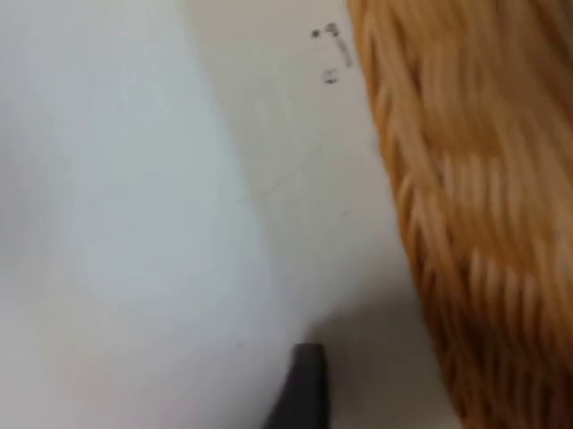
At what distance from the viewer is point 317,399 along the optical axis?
0.086 metres

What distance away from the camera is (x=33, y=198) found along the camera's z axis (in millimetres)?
107

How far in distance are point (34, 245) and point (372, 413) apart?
3.11 inches

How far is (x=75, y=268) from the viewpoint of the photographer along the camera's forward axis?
11.1 cm

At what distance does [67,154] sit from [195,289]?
38 millimetres

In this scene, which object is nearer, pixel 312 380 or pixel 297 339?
pixel 312 380

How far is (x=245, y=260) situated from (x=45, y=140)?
46mm

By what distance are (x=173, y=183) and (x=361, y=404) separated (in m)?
0.063

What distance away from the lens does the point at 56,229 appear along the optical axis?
0.109 m

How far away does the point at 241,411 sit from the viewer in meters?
0.130

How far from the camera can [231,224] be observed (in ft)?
0.384

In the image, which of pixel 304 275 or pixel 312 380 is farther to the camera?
pixel 304 275

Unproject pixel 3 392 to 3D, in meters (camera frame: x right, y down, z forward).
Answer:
(-0.054, 0.032, 0.104)

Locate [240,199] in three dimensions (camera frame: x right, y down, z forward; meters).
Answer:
(-0.011, -0.005, 0.117)

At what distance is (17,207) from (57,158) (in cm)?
1.2

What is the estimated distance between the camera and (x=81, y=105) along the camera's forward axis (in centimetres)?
11.1

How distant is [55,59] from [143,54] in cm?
1.7

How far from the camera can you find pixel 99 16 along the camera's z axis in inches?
4.43

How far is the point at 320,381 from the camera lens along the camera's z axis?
0.094 meters

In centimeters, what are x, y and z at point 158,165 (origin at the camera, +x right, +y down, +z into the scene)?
(-2.7, -1.2, 11.5)
